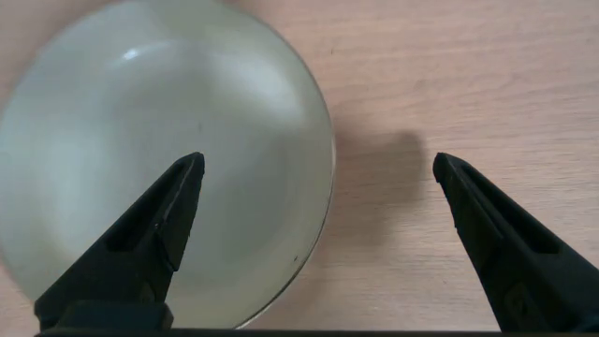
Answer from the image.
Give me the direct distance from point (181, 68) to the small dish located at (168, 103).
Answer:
18 millimetres
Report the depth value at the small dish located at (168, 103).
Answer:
151 millimetres
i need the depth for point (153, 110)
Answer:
152 millimetres
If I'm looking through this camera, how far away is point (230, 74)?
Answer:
146 millimetres
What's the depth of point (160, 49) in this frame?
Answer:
147 millimetres
